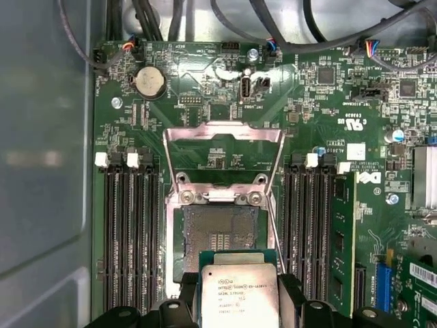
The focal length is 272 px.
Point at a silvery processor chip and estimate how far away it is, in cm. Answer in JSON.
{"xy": [240, 301], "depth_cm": 13.6}
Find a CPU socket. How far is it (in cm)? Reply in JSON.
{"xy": [222, 229], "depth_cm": 18.6}
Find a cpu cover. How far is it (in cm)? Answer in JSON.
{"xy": [224, 128], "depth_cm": 13.1}
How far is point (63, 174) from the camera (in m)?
0.158
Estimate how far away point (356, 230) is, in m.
0.190
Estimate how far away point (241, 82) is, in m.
0.179
